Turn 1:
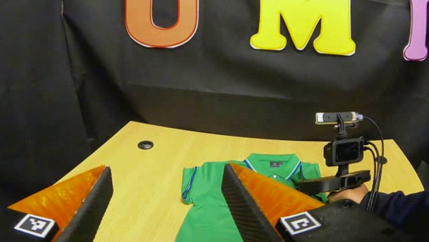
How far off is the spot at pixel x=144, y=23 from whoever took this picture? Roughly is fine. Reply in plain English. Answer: I'd say 62 centimetres.
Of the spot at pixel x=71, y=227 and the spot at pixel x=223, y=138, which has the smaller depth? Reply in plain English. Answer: The spot at pixel x=71, y=227 is closest.
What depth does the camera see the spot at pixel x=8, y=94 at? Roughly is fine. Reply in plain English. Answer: Approximately 49 centimetres.
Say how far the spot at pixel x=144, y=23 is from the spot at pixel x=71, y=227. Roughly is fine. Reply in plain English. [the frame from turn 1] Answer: Straight line: 70 centimetres.
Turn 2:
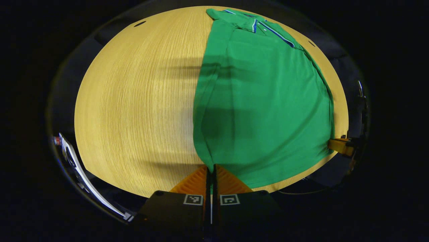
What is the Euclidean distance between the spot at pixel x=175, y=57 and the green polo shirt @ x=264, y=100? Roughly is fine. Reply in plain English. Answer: roughly 15 centimetres
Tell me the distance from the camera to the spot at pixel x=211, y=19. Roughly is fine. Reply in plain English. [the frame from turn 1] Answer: 59 centimetres from the camera.
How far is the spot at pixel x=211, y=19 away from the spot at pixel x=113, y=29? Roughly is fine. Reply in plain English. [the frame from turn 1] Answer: I get 34 centimetres.
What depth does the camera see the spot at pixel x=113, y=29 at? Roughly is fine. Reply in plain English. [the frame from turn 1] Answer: About 64 centimetres.
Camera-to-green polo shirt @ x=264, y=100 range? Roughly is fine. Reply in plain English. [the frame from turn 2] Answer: The green polo shirt @ x=264, y=100 sits about 14 centimetres away.
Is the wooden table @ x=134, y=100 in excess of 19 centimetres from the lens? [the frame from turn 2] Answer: no
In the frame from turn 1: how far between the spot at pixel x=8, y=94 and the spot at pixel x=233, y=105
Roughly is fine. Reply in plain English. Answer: I get 74 centimetres.
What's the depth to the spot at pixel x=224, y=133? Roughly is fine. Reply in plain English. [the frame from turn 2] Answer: Somewhere near 13 centimetres.
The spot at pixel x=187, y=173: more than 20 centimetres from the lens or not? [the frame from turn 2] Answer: no
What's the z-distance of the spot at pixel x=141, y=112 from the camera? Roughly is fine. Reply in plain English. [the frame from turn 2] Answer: 12 centimetres or so.
